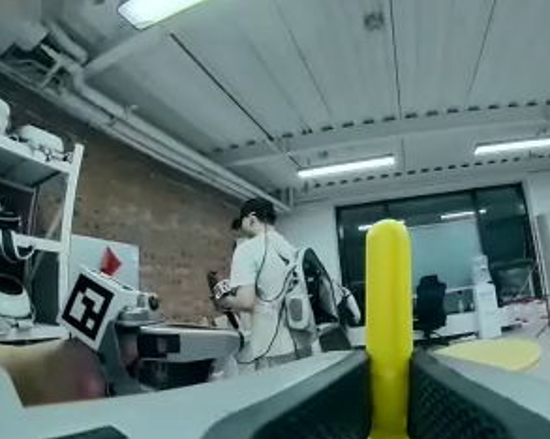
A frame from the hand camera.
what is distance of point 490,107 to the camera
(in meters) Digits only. 2.37
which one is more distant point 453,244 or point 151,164 point 453,244
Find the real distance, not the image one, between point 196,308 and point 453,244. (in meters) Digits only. 3.87
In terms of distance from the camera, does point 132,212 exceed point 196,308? No.
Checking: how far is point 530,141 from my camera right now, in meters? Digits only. 2.27
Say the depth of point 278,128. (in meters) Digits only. 3.24
